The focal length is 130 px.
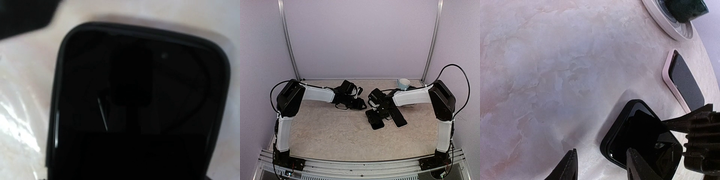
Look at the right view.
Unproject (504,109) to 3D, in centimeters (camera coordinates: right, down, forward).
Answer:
(-8.4, 1.6, 9.4)

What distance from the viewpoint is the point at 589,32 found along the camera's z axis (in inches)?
5.79

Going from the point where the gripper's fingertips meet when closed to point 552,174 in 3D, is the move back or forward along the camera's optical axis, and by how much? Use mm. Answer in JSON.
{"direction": "back", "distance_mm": 35}

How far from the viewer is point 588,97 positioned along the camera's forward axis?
0.437 feet

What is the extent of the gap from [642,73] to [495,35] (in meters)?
0.185

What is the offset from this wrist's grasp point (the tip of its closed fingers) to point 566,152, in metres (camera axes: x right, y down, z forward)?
(-0.033, 0.008, 0.019)

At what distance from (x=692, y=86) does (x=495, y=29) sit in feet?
1.062

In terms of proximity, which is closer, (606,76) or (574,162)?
(574,162)

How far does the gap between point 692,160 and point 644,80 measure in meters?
0.119

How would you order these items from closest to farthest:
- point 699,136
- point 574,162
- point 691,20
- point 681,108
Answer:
point 574,162 < point 699,136 < point 681,108 < point 691,20

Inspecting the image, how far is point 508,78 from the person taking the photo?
3.93 inches

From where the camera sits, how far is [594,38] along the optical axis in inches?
5.85

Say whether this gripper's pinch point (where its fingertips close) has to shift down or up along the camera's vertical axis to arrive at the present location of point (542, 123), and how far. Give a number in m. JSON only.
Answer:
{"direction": "up", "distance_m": 0.021}

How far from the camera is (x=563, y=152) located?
112 mm

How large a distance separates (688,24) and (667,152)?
32.2 cm

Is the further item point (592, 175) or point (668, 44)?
point (668, 44)

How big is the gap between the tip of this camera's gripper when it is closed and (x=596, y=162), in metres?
0.039

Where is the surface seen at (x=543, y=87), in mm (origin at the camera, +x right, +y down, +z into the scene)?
(-52, -3, 115)

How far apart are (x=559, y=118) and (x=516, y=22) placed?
112mm

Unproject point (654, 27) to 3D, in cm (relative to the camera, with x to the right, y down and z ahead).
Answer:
(10.0, -11.5, 21.3)

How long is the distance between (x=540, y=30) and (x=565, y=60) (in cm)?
4.4

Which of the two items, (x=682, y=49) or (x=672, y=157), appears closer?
(x=672, y=157)

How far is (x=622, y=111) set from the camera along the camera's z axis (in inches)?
5.76

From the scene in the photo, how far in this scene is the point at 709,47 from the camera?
0.406m

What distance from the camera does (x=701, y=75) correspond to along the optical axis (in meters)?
0.293

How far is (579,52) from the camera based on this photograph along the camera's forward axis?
0.450 ft

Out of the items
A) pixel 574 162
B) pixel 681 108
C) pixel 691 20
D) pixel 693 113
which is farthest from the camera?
pixel 691 20
